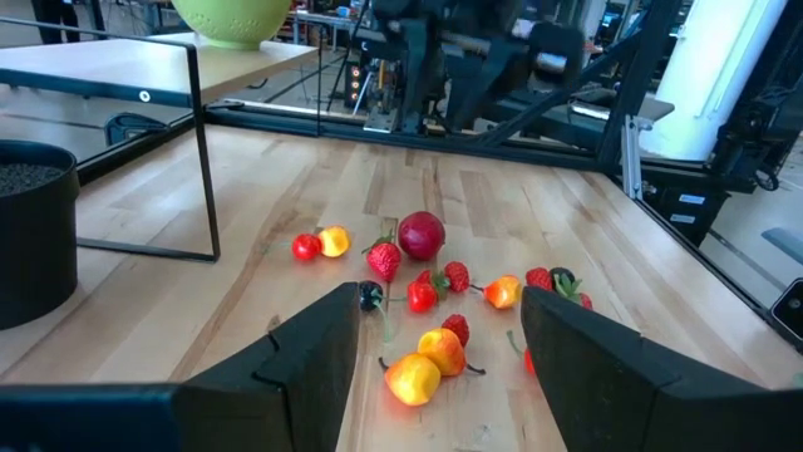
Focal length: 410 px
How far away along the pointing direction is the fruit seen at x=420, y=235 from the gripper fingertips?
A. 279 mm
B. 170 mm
A
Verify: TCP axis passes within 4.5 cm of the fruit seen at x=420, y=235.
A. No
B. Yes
A
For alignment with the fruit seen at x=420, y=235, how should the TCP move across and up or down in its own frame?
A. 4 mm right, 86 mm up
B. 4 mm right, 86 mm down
B
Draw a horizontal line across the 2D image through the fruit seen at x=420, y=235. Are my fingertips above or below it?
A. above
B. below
B
